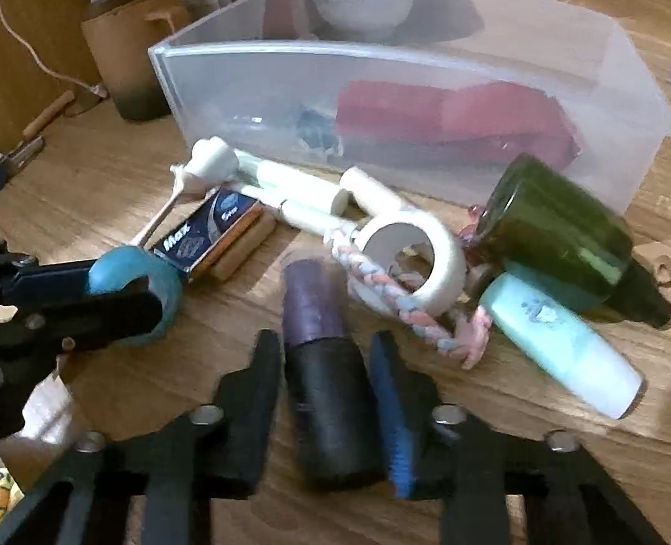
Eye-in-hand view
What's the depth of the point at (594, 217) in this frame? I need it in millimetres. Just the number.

107

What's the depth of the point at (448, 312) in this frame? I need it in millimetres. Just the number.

134

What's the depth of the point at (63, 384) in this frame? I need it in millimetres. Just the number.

139

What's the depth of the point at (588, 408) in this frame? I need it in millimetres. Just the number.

109

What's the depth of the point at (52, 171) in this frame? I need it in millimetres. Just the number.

260

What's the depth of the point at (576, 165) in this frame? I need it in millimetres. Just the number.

124

